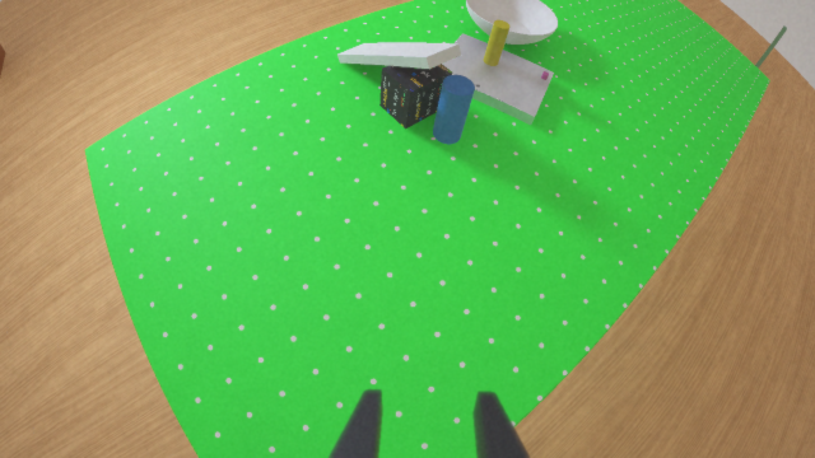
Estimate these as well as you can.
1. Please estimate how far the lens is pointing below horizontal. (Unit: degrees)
61
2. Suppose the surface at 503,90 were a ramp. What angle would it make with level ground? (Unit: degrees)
0
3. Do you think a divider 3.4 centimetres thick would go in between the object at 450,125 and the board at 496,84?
yes
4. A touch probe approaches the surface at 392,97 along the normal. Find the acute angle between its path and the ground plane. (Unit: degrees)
0
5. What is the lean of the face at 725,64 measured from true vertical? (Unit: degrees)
90
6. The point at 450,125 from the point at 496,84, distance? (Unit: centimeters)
12.9
